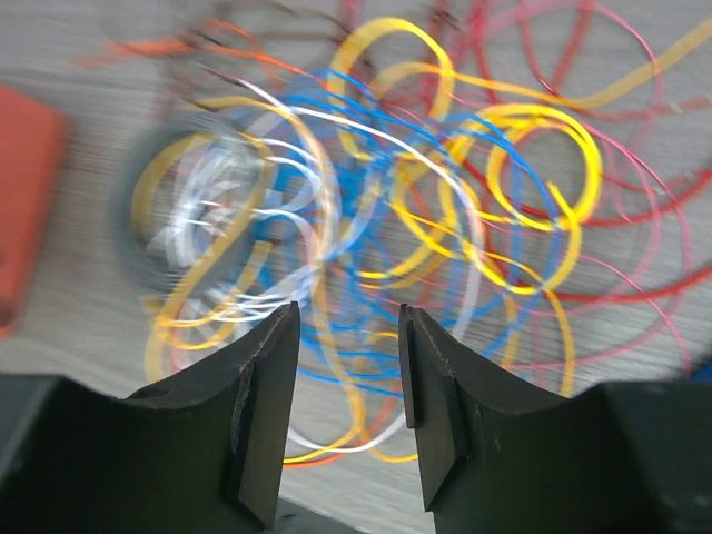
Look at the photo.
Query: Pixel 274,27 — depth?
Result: 0.277 m
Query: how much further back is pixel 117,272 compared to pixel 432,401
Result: 0.200 m
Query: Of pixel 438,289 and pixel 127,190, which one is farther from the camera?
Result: pixel 127,190
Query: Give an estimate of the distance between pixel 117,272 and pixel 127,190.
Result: 0.057 m
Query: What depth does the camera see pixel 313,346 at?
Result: 0.252 m
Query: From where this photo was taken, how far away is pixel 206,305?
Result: 0.267 m
